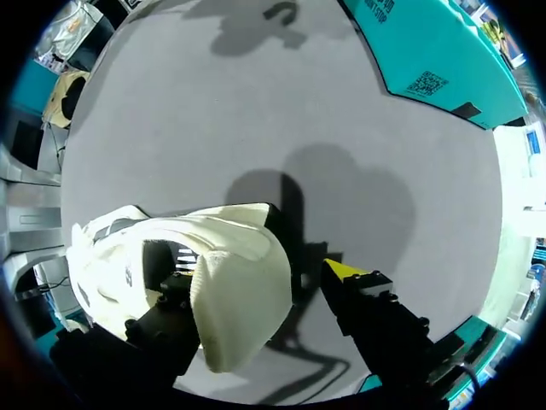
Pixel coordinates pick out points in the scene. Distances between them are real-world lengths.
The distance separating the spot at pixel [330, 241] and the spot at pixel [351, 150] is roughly 9 cm.
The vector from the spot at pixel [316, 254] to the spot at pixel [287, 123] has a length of 12 cm.
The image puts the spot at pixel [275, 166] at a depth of 16 cm.
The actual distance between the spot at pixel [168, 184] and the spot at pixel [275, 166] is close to 11 cm.
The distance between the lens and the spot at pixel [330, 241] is 15 cm.
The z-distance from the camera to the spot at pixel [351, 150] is 16 cm.
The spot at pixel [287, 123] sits 16 cm from the camera.
